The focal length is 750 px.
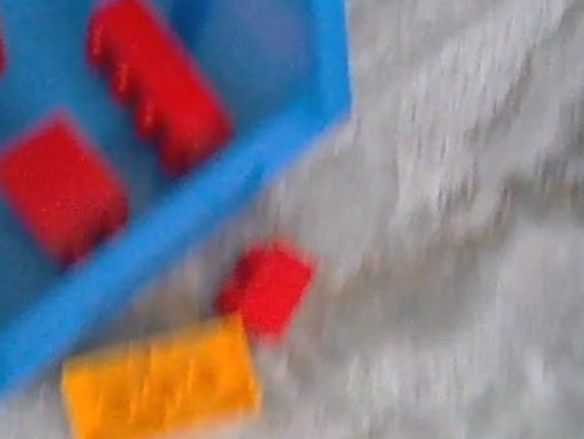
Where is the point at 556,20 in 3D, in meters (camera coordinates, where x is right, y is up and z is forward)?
(0.119, 0.090, 0.354)

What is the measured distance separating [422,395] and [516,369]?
0.04 m

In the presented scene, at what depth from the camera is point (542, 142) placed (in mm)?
339

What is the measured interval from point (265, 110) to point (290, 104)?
2.6 centimetres

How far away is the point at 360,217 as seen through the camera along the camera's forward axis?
30.9cm

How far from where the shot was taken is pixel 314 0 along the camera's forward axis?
21.2 cm

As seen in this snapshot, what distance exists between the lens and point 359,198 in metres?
0.31

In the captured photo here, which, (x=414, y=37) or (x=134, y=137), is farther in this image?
(x=414, y=37)

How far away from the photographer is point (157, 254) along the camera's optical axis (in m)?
0.23

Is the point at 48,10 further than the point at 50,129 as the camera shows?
Yes

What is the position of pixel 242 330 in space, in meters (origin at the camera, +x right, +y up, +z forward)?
(-0.018, -0.039, 0.262)

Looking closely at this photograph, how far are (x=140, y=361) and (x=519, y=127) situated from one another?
0.19 metres

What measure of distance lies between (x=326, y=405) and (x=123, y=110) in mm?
138

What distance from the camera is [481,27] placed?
0.34 metres

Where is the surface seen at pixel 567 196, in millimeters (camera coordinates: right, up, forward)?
(119, 10, 336)

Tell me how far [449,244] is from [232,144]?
0.333 ft

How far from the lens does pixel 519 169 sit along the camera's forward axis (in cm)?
33.3

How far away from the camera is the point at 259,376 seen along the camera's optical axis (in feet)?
0.93

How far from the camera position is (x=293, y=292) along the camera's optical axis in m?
0.26

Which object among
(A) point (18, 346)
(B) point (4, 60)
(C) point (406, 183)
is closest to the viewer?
(A) point (18, 346)

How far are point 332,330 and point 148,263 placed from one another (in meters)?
0.09

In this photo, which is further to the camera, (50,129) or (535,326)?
(535,326)

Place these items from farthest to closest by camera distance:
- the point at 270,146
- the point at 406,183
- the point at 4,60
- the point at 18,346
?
the point at 406,183, the point at 4,60, the point at 270,146, the point at 18,346
